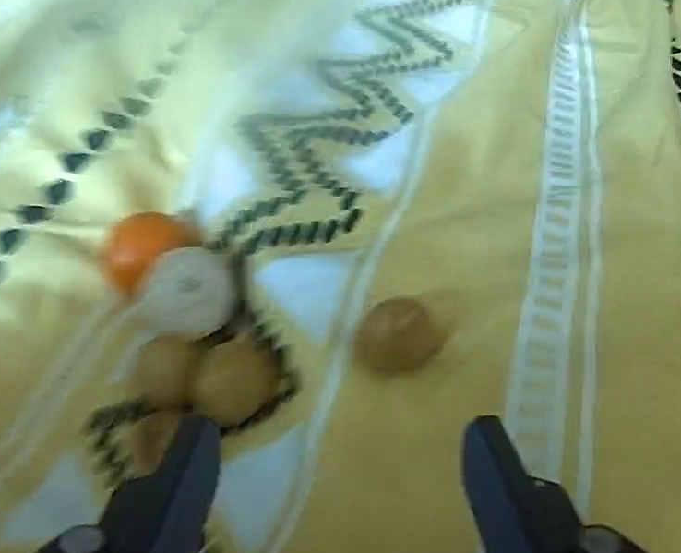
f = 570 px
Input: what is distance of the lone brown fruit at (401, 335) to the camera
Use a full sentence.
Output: The camera sees the lone brown fruit at (401, 335) at a depth of 16.8 centimetres.
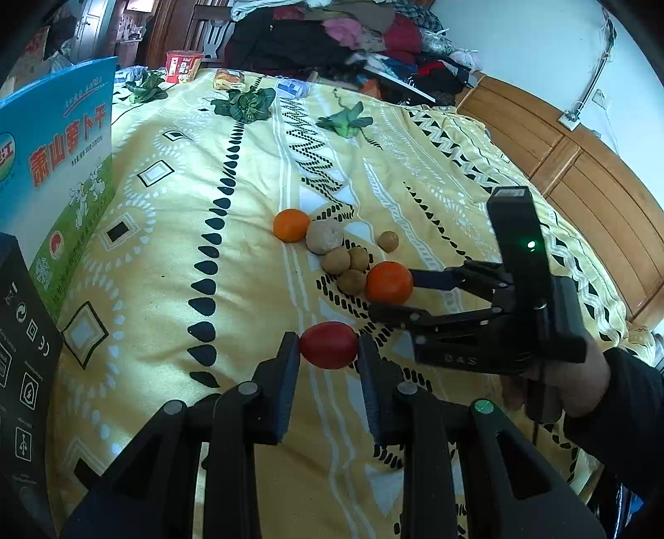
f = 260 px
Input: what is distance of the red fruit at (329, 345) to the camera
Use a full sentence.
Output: The camera sees the red fruit at (329, 345) at a depth of 10.9 centimetres.
